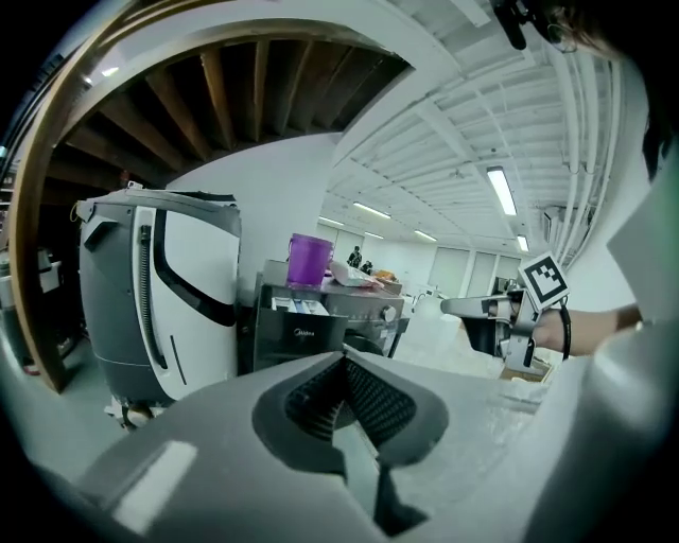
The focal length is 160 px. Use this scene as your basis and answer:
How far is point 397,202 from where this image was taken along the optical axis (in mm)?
3631

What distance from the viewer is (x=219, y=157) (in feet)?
3.819

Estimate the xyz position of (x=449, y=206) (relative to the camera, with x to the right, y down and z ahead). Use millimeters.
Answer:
(2374, -1462, 2956)

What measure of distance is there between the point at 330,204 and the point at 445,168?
346.2cm

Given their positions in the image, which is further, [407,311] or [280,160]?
[407,311]

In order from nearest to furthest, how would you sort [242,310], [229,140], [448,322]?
1. [229,140]
2. [242,310]
3. [448,322]

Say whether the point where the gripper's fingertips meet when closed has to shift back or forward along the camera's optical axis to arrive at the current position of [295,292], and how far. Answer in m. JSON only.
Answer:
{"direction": "forward", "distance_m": 0.374}

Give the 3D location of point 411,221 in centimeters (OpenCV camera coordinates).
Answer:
(221.5, -163.4, 465.9)

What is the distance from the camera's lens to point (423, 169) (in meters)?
2.097

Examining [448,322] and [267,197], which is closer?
[267,197]

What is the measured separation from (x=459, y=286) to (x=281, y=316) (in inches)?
256.56

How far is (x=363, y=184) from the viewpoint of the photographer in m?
3.171

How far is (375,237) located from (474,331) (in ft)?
23.570

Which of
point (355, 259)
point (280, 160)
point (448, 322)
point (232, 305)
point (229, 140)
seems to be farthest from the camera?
point (355, 259)

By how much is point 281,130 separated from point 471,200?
325.6cm

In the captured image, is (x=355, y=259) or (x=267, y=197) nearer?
(x=267, y=197)

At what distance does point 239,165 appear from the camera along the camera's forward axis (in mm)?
1308

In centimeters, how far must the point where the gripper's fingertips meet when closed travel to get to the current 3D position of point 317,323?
25.6

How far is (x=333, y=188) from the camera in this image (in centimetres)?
371.9

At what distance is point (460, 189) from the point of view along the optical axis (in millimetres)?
2190

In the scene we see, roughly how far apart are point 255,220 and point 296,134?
107.2 cm

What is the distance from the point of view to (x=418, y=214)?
3.987 m

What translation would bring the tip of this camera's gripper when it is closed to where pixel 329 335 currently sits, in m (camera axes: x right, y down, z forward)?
(-0.034, 0.096, 0.254)

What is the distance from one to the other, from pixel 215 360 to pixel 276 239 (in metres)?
1.500

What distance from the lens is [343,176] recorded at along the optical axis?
3033mm

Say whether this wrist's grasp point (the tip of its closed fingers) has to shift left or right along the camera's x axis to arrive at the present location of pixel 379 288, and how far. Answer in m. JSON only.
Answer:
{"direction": "right", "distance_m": 0.189}

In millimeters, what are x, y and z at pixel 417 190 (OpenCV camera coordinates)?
(1547, -1668, 2832)
